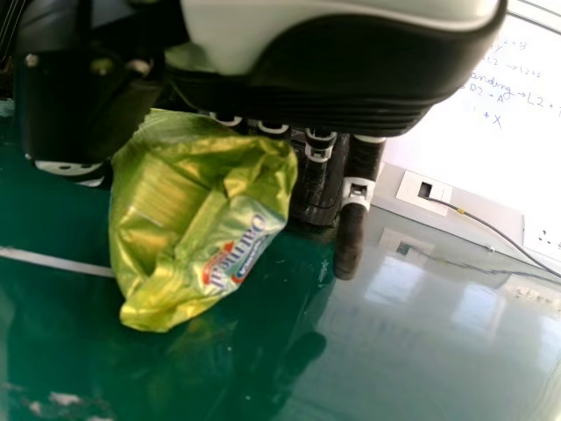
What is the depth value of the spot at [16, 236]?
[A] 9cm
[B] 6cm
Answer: [A] 9cm
